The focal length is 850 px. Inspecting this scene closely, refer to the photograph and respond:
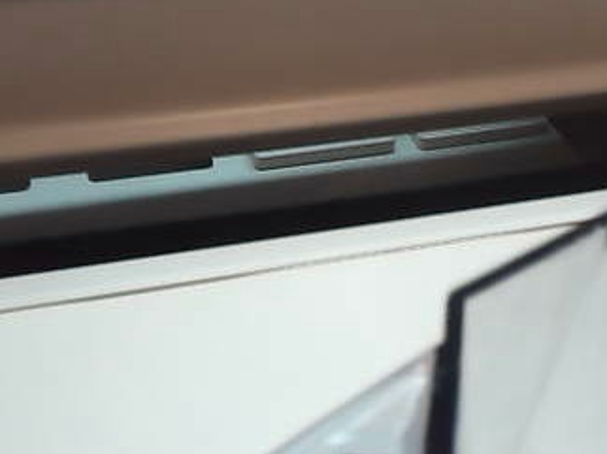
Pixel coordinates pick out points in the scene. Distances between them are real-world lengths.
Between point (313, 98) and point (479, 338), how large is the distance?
145 millimetres

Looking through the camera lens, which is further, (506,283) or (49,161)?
(49,161)

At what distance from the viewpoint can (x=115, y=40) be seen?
1.064ft

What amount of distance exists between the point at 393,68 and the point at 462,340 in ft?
0.494

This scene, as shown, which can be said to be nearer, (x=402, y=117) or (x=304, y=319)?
(x=304, y=319)

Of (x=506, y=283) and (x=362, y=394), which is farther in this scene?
(x=506, y=283)

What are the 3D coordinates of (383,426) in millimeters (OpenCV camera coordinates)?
(21, 52, 218)

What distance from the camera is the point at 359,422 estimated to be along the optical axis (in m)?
0.220

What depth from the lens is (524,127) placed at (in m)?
0.345

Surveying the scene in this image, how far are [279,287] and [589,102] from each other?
0.177 m

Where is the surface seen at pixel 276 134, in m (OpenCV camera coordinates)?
(-0.011, -0.036, 0.337)

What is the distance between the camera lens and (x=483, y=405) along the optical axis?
22.4 cm

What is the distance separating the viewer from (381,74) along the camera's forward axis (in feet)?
1.179

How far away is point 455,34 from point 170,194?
14.0cm

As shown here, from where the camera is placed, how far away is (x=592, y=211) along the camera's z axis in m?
0.299

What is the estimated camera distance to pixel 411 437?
21.5cm

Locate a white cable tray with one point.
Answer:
(217, 16)

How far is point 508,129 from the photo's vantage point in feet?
1.132
